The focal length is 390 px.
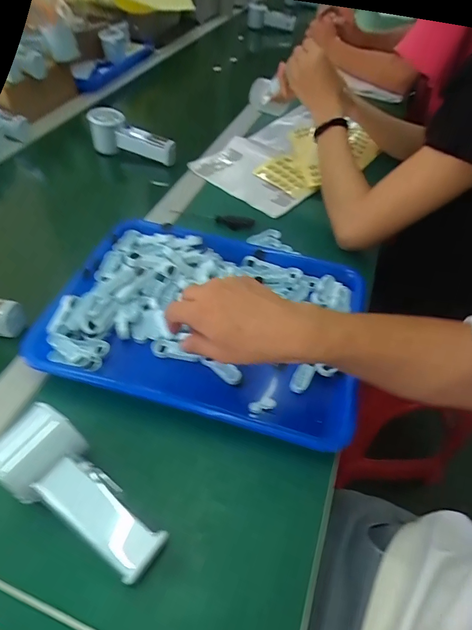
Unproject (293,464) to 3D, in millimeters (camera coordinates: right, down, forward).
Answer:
(53, 139, 359)

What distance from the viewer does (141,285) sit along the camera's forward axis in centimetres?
45.0

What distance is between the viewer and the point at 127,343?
42.0 centimetres

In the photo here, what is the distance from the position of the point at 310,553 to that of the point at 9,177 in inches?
29.34

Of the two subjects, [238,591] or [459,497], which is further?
[459,497]

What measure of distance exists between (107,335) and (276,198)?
355 millimetres

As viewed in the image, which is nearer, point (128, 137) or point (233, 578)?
point (233, 578)

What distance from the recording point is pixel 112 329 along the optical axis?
422 millimetres

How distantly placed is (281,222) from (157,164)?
243mm

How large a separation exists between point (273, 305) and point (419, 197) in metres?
0.291

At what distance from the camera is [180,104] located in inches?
55.22

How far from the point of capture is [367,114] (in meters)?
0.645

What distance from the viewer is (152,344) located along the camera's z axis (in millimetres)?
421

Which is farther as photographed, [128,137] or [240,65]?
[240,65]

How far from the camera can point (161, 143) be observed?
0.637 meters

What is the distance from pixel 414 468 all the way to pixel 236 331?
0.930m

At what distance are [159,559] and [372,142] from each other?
727 millimetres

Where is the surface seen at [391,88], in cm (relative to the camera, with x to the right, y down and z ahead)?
(35.6, -51.7, 88.3)

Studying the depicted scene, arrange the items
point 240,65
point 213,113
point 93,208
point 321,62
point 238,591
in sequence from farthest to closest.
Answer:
point 213,113 > point 240,65 > point 93,208 > point 321,62 > point 238,591

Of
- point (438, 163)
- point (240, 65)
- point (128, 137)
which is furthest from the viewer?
point (240, 65)

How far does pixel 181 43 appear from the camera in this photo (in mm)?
1150

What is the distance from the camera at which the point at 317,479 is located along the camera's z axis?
34.9 cm

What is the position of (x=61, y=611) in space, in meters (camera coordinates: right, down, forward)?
(-0.125, 0.212, 0.276)
